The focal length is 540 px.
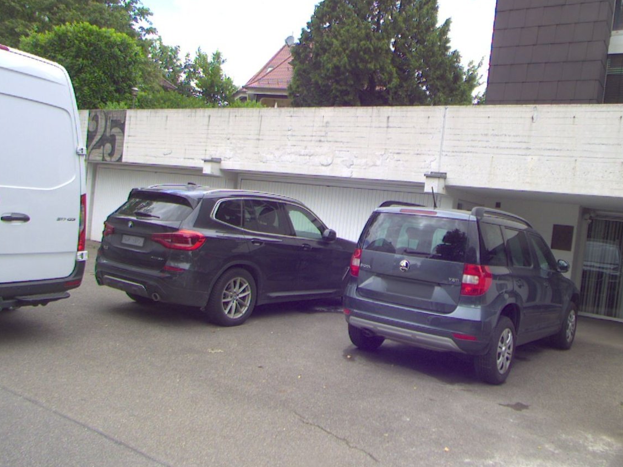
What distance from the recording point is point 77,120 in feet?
18.6

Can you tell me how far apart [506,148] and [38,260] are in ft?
22.0

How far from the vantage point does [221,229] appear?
22.2ft

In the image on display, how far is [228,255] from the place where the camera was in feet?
21.4

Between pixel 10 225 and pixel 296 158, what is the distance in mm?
6554

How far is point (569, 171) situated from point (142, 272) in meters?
6.21

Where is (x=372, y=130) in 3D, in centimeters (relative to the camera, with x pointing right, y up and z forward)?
(115, 185, 1003)

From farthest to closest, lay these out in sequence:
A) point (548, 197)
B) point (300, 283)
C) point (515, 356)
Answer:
point (548, 197) → point (300, 283) → point (515, 356)

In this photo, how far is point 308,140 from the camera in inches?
430

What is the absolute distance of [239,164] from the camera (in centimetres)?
1199

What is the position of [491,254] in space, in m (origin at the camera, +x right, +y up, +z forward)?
(1.69, -0.19, 4.96)

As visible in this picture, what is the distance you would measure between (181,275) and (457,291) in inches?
121

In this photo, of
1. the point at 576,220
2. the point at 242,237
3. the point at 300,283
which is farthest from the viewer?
the point at 576,220

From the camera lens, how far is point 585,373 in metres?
5.96

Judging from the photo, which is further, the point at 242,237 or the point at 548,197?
the point at 548,197

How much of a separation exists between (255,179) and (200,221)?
6128 mm

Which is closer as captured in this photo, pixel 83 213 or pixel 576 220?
pixel 83 213

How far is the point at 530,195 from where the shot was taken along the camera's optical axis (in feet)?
29.1

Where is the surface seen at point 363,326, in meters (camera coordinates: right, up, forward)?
(0.54, -0.92, 5.54)

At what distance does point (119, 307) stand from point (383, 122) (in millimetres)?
5452

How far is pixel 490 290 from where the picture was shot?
4.90m

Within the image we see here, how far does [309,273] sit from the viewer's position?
7.86 meters

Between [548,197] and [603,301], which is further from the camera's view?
[603,301]
